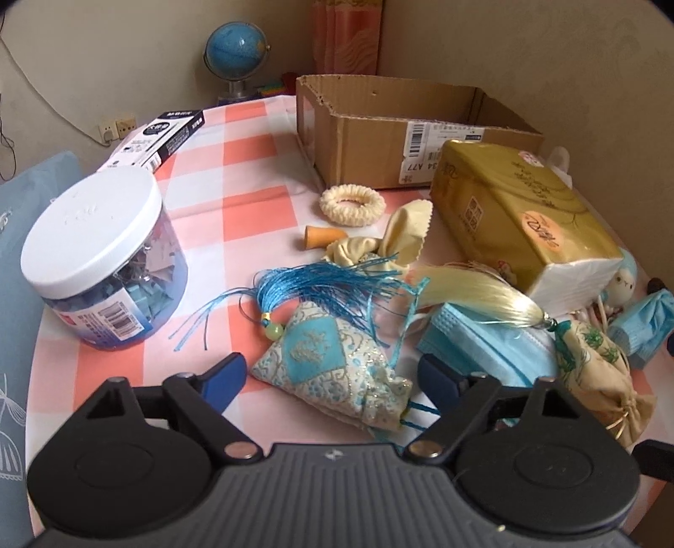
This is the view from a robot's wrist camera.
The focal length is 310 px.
**Question:** Destination is the cardboard box seen at (378, 132). Moving the globe there: closer to the camera or farther from the camera?
**Answer:** closer

**Question:** So to get the globe to the cream scrunchie, are we moving it closer to the camera or farther from the camera?
**Answer:** closer

**Question:** Based on the image, is the cream scrunchie more than 70 millimetres across?
**Answer:** no

